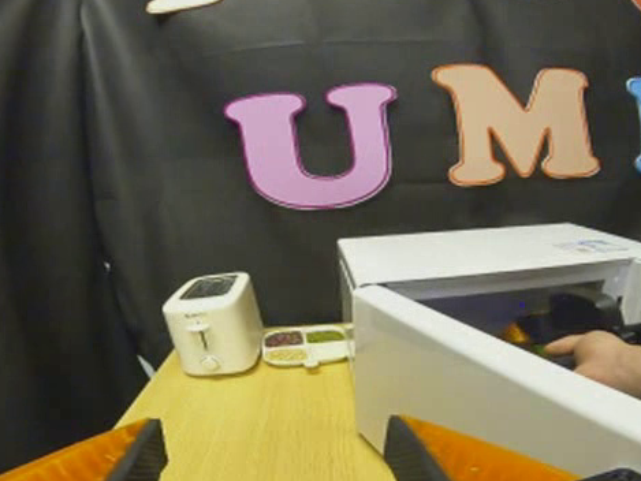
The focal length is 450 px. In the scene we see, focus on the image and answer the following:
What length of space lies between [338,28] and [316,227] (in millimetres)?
417

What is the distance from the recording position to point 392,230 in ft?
2.585

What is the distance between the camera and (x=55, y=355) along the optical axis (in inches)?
25.08

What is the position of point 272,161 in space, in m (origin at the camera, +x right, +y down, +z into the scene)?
(-0.082, -0.158, 0.756)

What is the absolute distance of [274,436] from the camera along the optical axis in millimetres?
502

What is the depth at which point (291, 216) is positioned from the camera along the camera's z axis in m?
0.779

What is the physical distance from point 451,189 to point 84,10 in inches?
32.34

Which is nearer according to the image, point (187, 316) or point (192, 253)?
point (187, 316)

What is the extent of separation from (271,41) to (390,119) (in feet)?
0.861

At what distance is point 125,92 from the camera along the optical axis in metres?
0.709

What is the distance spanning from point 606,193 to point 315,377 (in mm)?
723

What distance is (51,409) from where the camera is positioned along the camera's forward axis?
606 mm

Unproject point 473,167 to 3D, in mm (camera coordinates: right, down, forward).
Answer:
(283, -154, 759)

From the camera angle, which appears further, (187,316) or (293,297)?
(293,297)

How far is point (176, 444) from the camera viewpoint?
18.83 inches

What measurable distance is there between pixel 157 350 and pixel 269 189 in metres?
0.437

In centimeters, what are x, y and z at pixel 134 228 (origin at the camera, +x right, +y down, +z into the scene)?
(-34.2, -2.8, 75.5)

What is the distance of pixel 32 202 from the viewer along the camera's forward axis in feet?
2.049

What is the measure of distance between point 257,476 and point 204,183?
557 millimetres

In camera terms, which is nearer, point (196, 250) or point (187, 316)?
point (187, 316)

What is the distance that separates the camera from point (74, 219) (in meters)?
0.695
